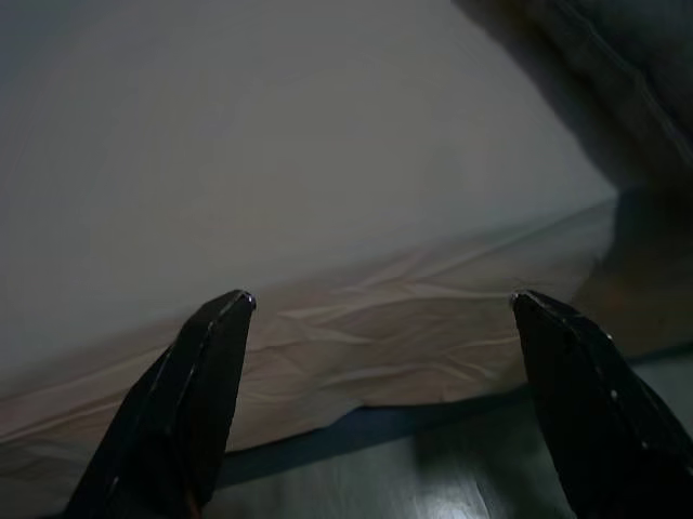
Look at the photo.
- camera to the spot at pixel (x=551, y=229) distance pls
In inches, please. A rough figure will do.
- The distance from the camera to the spot at pixel (x=551, y=229) is 11 inches.
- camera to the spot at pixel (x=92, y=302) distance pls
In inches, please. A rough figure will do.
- The distance from the camera to the spot at pixel (x=92, y=302) is 10 inches.
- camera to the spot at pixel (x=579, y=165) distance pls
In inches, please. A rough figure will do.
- The distance from the camera to the spot at pixel (x=579, y=165) is 11 inches.
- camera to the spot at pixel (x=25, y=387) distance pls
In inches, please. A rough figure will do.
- The distance from the camera to the spot at pixel (x=25, y=387) is 10 inches.
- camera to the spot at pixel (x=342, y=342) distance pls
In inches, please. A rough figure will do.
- The distance from the camera to the spot at pixel (x=342, y=342) is 11 inches.
